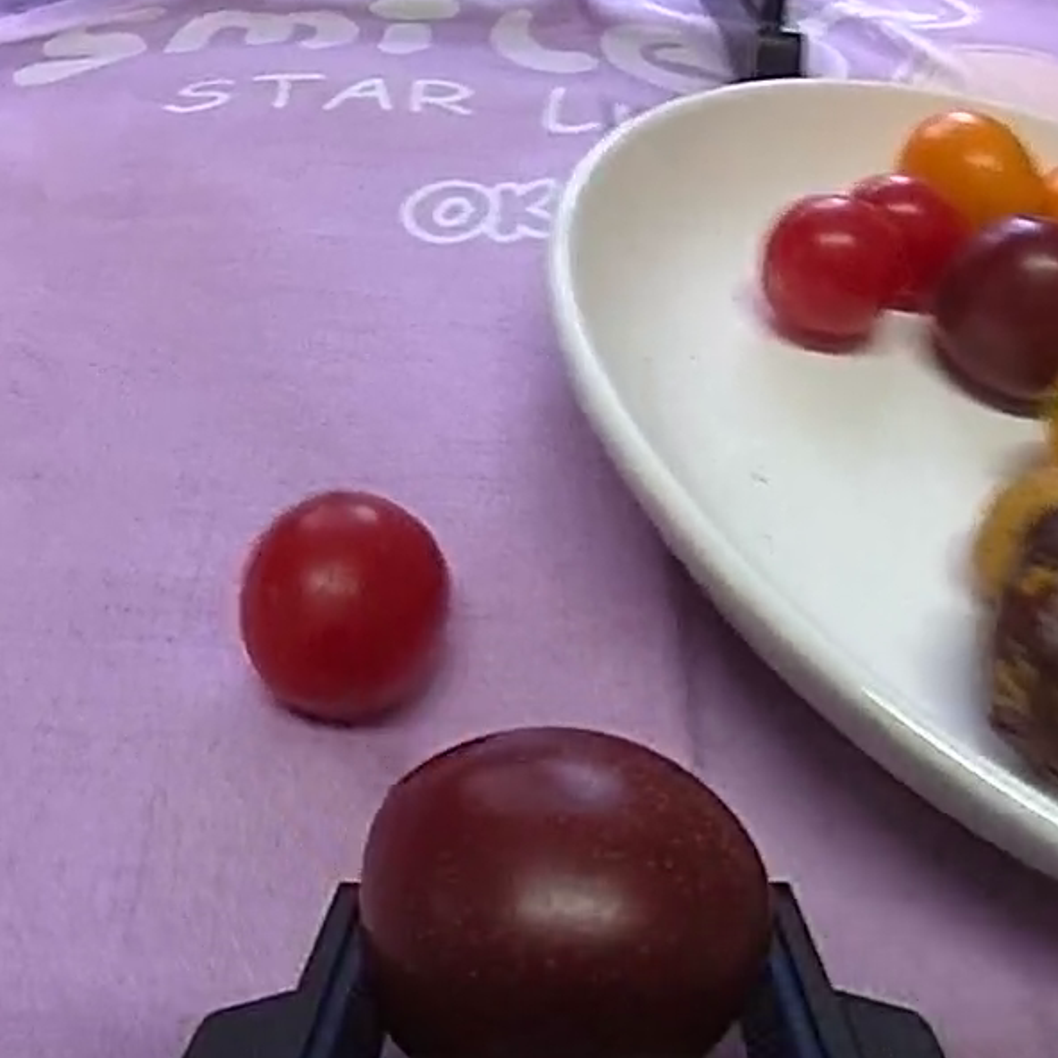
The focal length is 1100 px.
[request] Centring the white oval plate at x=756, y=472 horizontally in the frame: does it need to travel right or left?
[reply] left
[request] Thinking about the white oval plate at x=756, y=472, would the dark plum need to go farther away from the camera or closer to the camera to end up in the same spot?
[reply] farther
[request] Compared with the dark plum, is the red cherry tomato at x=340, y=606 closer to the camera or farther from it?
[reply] farther
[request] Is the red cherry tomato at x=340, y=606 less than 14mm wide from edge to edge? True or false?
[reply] false
